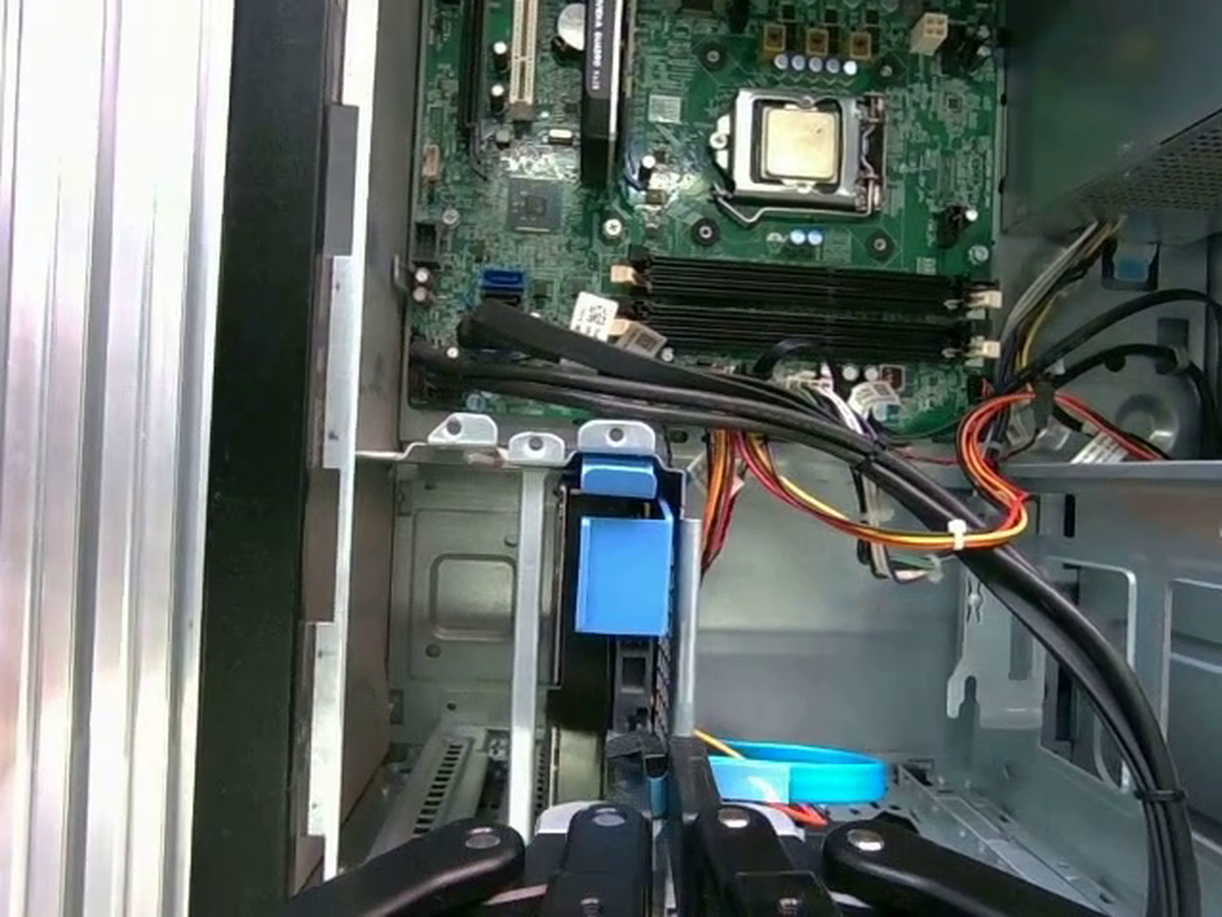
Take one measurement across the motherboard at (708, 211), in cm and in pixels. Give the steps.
Real size: about 24.6 cm
Endpoints: (413, 206), (991, 216)
Size in the image = sqrt((991 - 413)^2 + (216 - 206)^2) = 578 px
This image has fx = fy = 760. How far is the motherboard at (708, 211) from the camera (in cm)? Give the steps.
Depth = focal length * real size / size in the image = 760 * 24.6 / 578 = 32.3 cm
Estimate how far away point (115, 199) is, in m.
0.32
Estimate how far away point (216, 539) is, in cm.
14.8
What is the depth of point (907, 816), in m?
0.29
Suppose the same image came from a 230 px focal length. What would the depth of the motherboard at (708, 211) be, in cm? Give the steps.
Depth = focal length * real size / size in the image = 230 * 24.6 / 578 = 9.8 cm
